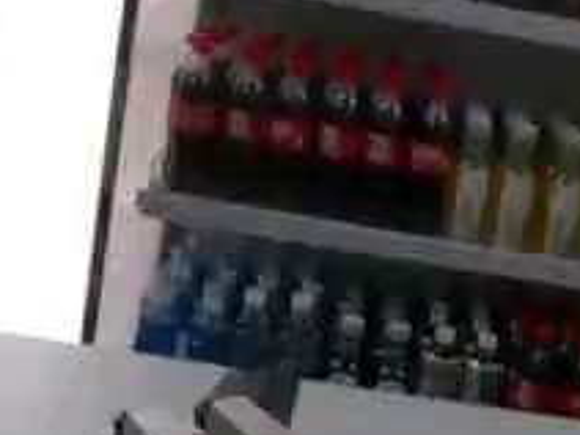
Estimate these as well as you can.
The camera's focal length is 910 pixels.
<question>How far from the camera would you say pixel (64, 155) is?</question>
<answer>2.08 m</answer>
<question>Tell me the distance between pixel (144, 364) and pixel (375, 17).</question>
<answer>1.12 m</answer>
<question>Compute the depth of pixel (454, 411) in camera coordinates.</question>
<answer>0.60 m</answer>
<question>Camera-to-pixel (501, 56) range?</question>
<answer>1.62 m</answer>
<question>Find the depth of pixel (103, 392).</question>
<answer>0.58 m</answer>
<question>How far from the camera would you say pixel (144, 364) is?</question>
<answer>0.62 m</answer>
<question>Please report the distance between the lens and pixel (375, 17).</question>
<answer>1.62 m</answer>
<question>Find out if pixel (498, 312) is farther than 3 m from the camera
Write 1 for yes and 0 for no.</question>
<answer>0</answer>
